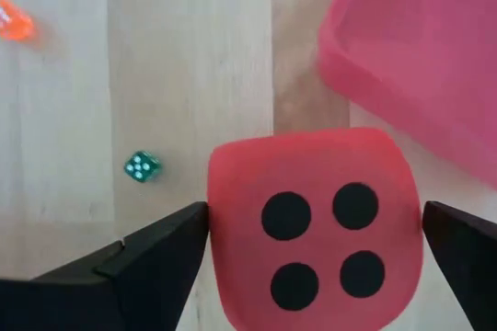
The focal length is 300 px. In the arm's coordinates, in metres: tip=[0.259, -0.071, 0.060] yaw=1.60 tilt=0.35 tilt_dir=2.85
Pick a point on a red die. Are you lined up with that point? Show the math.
Red die: at (314, 223)
Where the gripper would land: (320, 215)
Gap right in the picture ≈ -0.004 m
Gap up in the picture ≈ -0.002 m
Picture right, in the arm's axes = (cos(yaw), sin(yaw)) = (cos(1.60), sin(1.60)) = (-0.029, 1.000)
Picture up, in the arm's axes = (-sin(yaw), cos(yaw)) = (-1.000, -0.029)
Move = gap right × picture right + gap up × picture up = -0.004 × (-0.029, 1.000) + (-0.002) × (-1.000, -0.029) = (0.002, -0.004) m
Goal = tip + move = (0.259, -0.071) + (0.002, -0.004) = (0.261, -0.075) m
Distance to move = √(0.002² + (-0.004)²) = 0.004 m
Lined up (within 0.02 m)? 0.004 < 0.02, so yes
